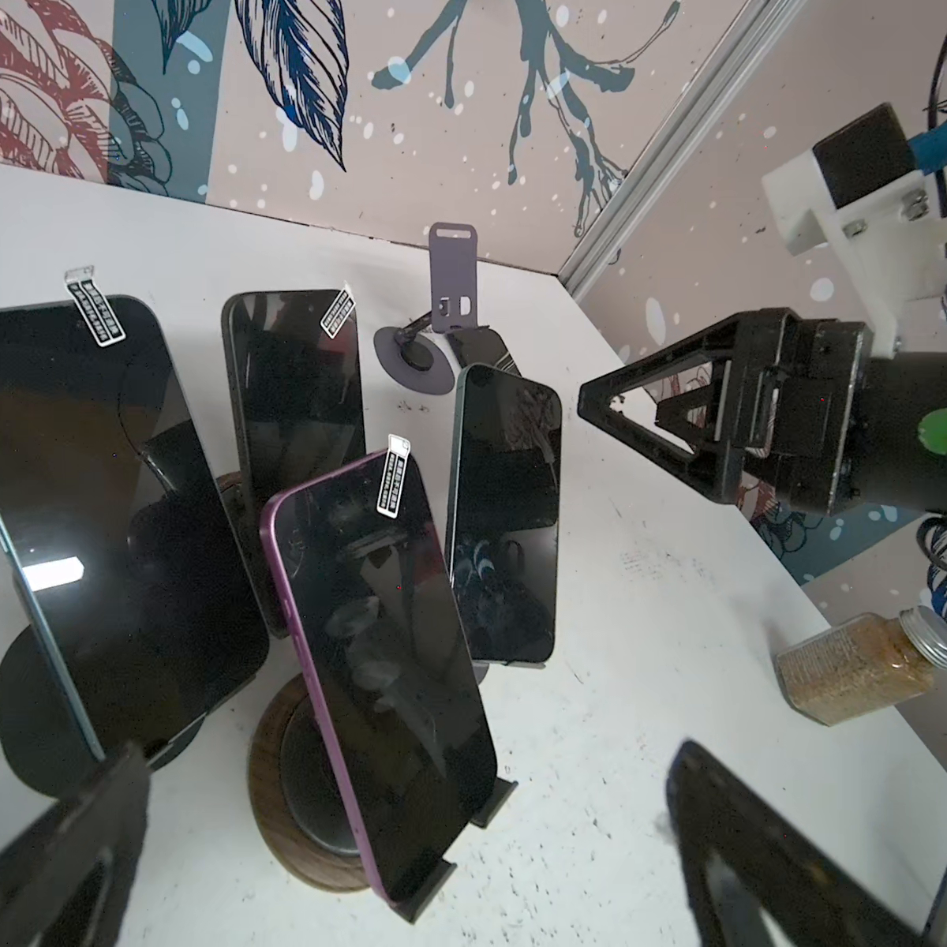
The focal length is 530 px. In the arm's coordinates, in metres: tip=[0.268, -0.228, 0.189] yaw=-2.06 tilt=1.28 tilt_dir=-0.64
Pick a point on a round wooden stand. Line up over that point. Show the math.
Round wooden stand: pixel (282, 787)
Where the gripper would land: (200, 911)
Offset right in the picture ≈ 0.023 m
Offset up in the picture ≈ 0.040 m
Picture right, in the arm's axes = (cos(yaw), sin(yaw)) = (cos(-2.06), sin(-2.06)) = (-0.470, -0.883)
Picture up, in the arm's axes = (-sin(yaw), cos(yaw)) = (0.883, -0.470)
Move = offset right × picture right + offset up × picture up = 0.023 × (-0.470, -0.883) + 0.040 × (0.883, -0.470) = (0.025, -0.039) m
New position = tip + move = (0.268, -0.228) + (0.025, -0.039) = (0.293, -0.267) m
Length of the move = √(0.025² + (-0.039)²) = 0.046 m
Lined up already (within 0.02 m)? 0.046 ≥ 0.02, so no
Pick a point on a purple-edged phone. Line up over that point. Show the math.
Purple-edged phone: pixel (381, 641)
Where the gripper would land: (200, 911)
Offset right in the picture ≈ 0.028 m
Offset up in the picture ≈ 0.062 m
Picture right, in the arm's axes = (cos(yaw), sin(yaw)) = (cos(-2.06), sin(-2.06)) = (-0.470, -0.883)
Picture up, in the arm's axes = (-sin(yaw), cos(yaw)) = (0.883, -0.470)
Move = offset right × picture right + offset up × picture up = 0.028 × (-0.470, -0.883) + 0.062 × (0.883, -0.470) = (0.042, -0.054) m
New position = tip + move = (0.268, -0.228) + (0.042, -0.054) = (0.310, -0.282) m
Length of the move = √(0.042² + (-0.054)²) = 0.068 m
Lined up already (within 0.02 m)? 0.068 ≥ 0.02, so no
